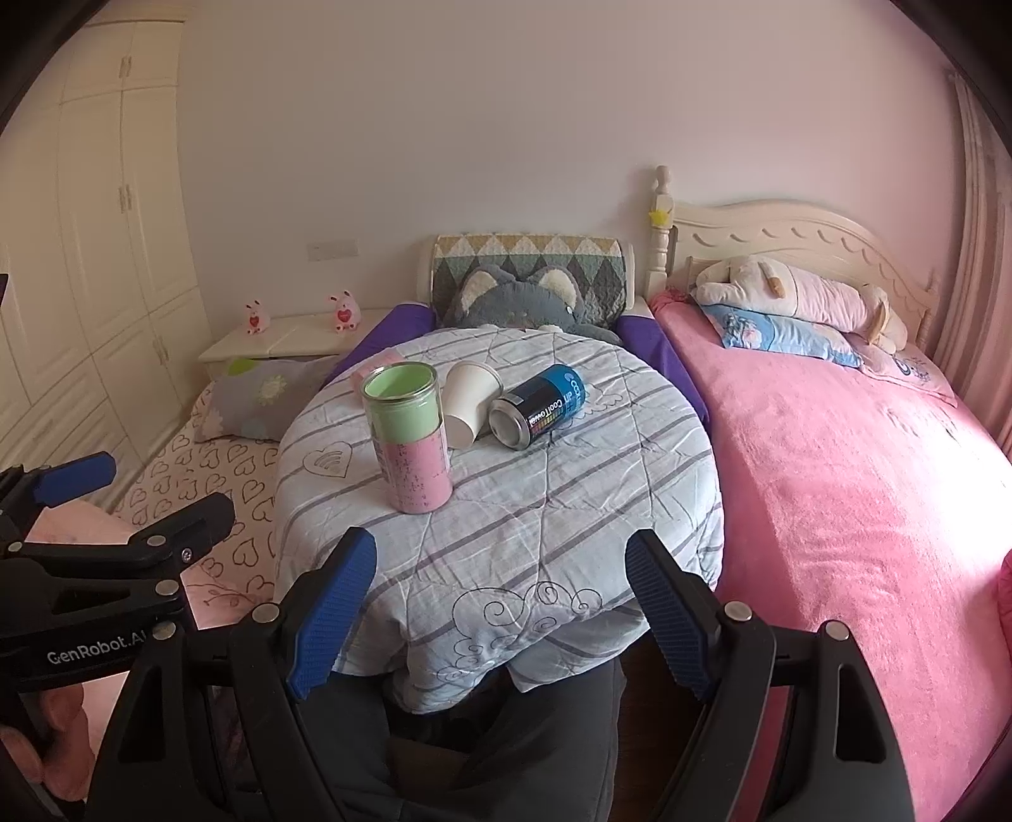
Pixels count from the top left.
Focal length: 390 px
The blue can at (549, 398) less wide than 30 millimeters? True or false?
false

How long is the blue can at (549, 398), as best you can tell (mm)?
approximately 123 millimeters

Quick one: depth of the striped grey cloth at (514, 575) (mm)?
approximately 308 millimeters

If you measured straight from the striped grey cloth at (514, 575) to the blue can at (549, 398) with a ruler, what would you get (mm)?
approximately 203 millimeters

